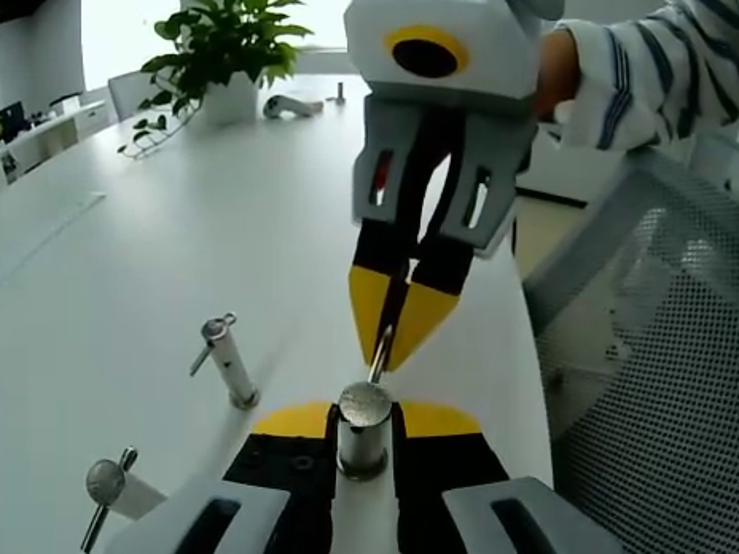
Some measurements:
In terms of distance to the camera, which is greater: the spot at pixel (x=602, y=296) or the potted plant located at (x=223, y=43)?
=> The more distant is the potted plant located at (x=223, y=43).
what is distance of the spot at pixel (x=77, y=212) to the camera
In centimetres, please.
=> It's 35.6 cm away.
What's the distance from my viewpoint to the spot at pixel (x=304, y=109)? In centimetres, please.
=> Roughly 73.2 cm from the viewpoint.
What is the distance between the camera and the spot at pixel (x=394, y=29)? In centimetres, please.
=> About 8.6 cm.
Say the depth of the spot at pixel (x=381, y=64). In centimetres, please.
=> I'd estimate 10.8 cm.
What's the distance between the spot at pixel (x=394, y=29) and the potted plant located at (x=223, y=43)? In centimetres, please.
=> Somewhere around 73.2 cm.
